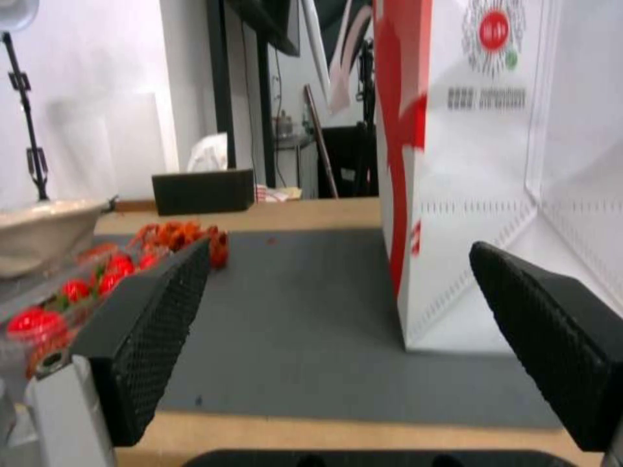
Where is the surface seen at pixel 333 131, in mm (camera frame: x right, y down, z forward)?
(183, -629, 2600)

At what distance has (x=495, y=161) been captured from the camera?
0.763ft

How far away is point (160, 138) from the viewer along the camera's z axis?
0.82 metres

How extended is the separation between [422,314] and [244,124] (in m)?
1.02

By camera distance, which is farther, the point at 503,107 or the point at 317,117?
the point at 317,117

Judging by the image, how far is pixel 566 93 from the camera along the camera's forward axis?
21.6 centimetres

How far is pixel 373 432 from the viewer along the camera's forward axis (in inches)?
8.20

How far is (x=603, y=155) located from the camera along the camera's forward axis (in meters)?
0.22

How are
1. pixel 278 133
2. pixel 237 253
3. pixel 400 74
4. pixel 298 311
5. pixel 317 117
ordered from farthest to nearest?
pixel 317 117, pixel 278 133, pixel 237 253, pixel 298 311, pixel 400 74

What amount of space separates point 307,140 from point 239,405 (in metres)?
2.02

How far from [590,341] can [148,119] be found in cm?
92.0

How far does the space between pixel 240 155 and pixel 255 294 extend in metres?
0.77

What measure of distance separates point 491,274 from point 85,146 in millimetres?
1031

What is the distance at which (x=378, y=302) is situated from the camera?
0.35m

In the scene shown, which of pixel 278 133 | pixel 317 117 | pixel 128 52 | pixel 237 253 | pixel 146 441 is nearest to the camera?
pixel 146 441

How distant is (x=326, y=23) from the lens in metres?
1.25

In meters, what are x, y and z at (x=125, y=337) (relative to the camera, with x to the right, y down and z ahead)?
(-0.044, 0.019, 0.073)

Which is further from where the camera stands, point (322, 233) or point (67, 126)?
point (67, 126)

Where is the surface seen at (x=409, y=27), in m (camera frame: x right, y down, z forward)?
(0.076, -0.121, 0.243)

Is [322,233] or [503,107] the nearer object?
[503,107]

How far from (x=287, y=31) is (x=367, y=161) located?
38.92 inches

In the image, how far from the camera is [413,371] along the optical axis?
0.25 meters

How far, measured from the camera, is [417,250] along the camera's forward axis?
253 mm
